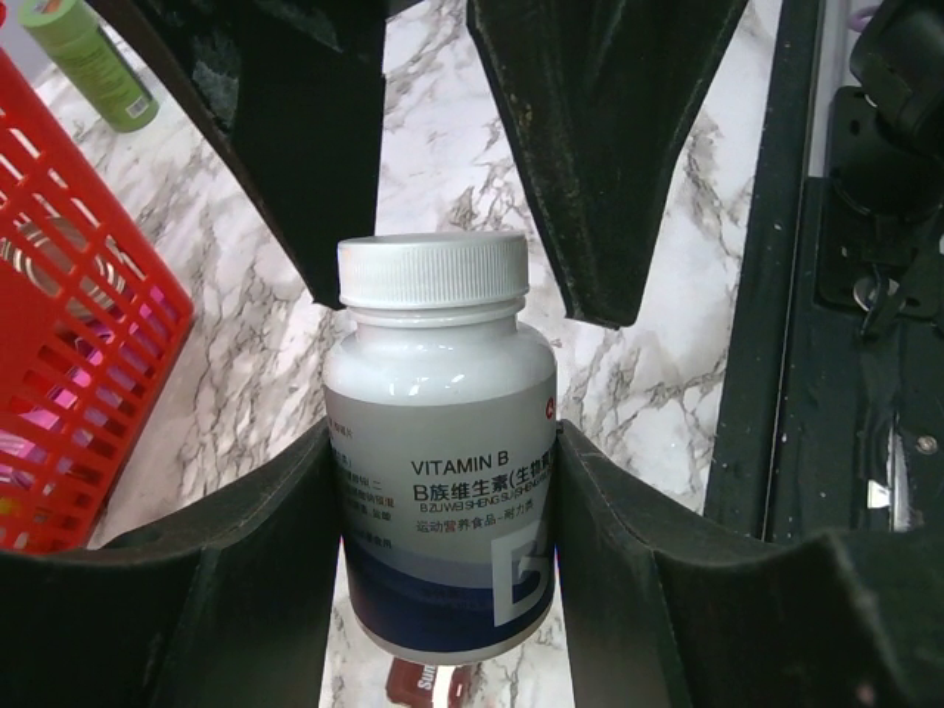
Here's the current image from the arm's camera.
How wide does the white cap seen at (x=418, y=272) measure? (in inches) Probably around 0.5 inches.
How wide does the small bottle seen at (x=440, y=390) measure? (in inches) Probably around 1.8 inches.
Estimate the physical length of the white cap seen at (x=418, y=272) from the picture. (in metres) 0.036 metres.
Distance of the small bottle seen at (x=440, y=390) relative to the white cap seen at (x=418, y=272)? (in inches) Around 0.8 inches, point to point.
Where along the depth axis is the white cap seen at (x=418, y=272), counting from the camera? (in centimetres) Somewhere near 10.2 centimetres.
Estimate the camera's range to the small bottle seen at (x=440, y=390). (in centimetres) The small bottle seen at (x=440, y=390) sits about 10.3 centimetres away.
